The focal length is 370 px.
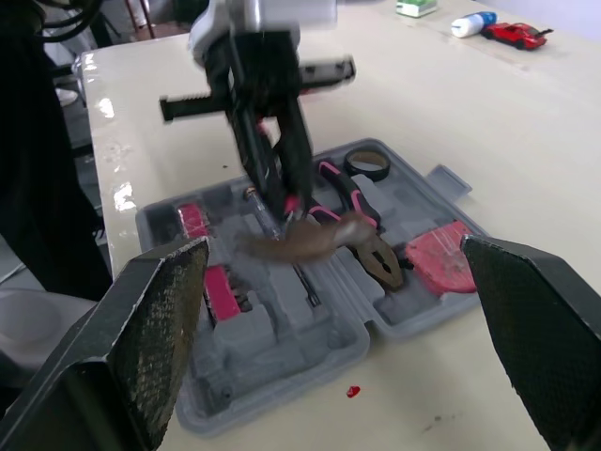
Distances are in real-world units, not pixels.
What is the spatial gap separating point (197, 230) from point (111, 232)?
0.092 meters

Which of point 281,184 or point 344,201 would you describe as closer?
point 281,184

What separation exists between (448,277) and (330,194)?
13.3 centimetres

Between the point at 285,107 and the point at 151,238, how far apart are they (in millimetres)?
162

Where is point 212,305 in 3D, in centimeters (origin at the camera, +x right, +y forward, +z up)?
(-6.0, 25.0, -5.4)

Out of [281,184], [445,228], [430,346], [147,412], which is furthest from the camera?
[445,228]

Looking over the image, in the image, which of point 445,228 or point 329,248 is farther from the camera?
point 445,228

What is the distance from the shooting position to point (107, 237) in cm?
32.7

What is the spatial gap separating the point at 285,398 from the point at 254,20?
8.03 inches

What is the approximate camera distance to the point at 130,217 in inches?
13.58

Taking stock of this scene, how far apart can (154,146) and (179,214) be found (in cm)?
16.3

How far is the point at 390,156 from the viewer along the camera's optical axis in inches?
14.45

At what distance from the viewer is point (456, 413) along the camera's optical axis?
0.700 feet

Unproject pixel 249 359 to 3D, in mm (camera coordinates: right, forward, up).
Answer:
(-33, 235, -85)

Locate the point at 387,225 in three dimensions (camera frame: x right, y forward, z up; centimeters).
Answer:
(7.2, 30.4, 0.2)

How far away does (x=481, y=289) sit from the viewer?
3.73 inches

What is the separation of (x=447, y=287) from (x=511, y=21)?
28.13 inches

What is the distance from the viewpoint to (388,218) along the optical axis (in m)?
0.310

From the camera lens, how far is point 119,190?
377 millimetres

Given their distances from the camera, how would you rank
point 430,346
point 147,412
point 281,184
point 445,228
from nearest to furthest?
point 147,412 < point 281,184 < point 430,346 < point 445,228

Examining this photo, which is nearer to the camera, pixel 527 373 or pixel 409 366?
pixel 527 373

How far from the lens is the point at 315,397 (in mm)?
222

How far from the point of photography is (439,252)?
273 mm
